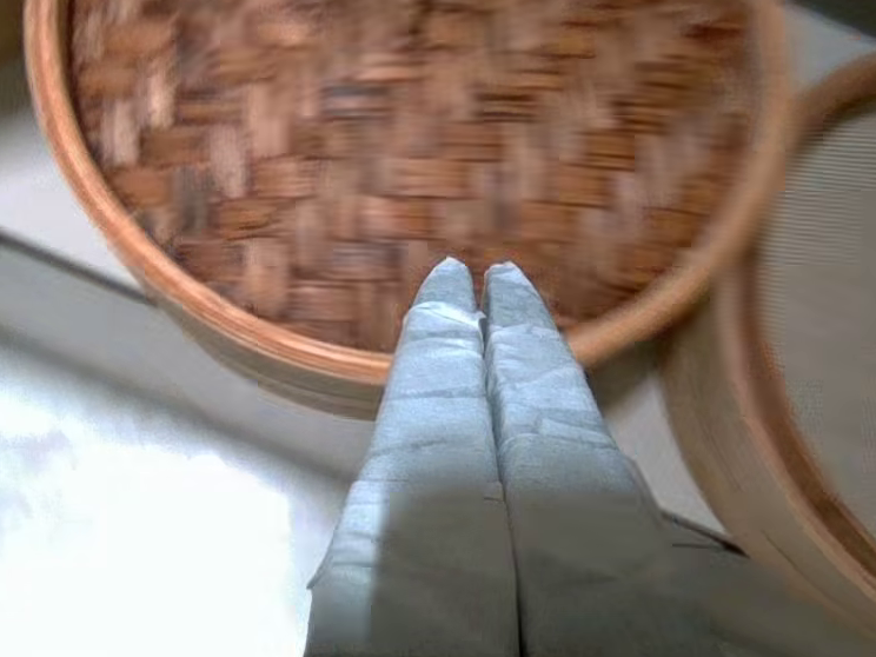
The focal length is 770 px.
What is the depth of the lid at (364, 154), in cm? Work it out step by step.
Physical size ≈ 25.0 cm
Edge pixels: (55, 154), (783, 154)
Size in pixels = 783 - 55 = 728 px
Depth = focal length * physical size / size in pixels = 770 * 25.0 / 728 = 26.4 cm
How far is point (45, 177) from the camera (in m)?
0.372
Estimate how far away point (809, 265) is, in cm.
33.0
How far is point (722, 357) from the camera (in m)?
0.295
